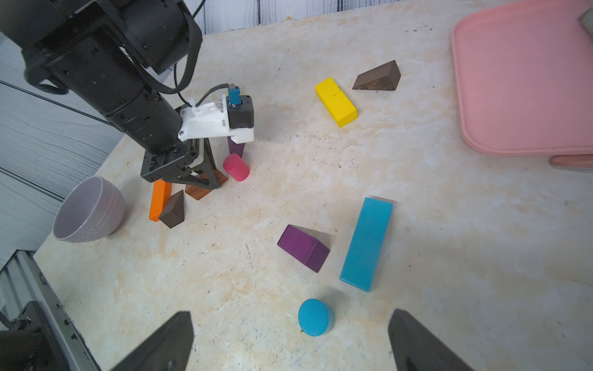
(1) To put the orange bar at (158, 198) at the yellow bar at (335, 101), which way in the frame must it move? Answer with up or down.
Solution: up
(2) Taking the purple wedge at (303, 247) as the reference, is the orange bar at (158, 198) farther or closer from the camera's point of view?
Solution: farther
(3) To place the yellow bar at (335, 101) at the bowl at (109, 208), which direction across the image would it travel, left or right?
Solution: left
